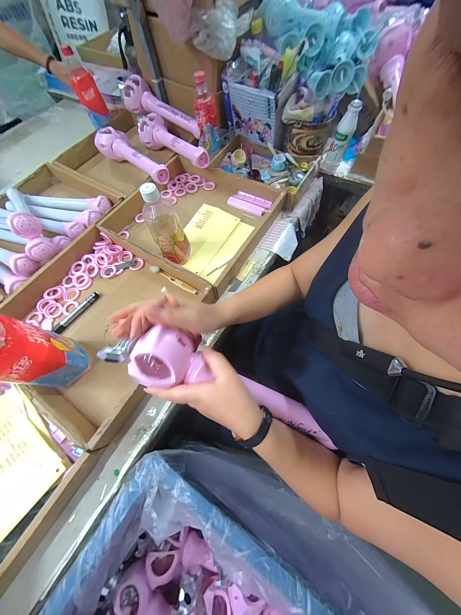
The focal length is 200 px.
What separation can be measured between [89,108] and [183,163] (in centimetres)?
38.3

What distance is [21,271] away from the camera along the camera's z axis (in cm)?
46.1

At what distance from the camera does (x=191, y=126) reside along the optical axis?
2.134 ft

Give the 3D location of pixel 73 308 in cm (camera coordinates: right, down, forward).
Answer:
(-37.1, 0.4, 47.1)

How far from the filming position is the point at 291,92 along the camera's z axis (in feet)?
1.799

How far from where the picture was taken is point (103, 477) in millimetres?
342

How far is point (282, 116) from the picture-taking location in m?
0.561

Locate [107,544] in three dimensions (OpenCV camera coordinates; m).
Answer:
(-0.182, 0.352, 0.298)

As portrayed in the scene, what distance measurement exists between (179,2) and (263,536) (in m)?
1.092

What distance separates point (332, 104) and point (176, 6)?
427 mm

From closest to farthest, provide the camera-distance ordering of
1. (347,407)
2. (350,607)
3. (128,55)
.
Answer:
(347,407) < (350,607) < (128,55)

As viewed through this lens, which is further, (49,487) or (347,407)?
(49,487)

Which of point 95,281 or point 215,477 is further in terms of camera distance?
point 95,281

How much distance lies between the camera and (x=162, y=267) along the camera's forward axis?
19.75 inches

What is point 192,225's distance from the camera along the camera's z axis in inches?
21.73

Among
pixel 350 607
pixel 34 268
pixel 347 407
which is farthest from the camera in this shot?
pixel 34 268

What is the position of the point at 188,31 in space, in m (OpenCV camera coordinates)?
(-0.106, -0.697, 0.505)

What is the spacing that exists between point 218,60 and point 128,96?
36.5 centimetres

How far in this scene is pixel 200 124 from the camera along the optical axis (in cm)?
57.2

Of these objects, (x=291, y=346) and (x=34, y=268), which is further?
(x=34, y=268)

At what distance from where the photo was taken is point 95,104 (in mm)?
672

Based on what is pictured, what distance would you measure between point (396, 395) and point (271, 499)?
14.28 inches

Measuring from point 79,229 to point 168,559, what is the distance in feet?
2.542
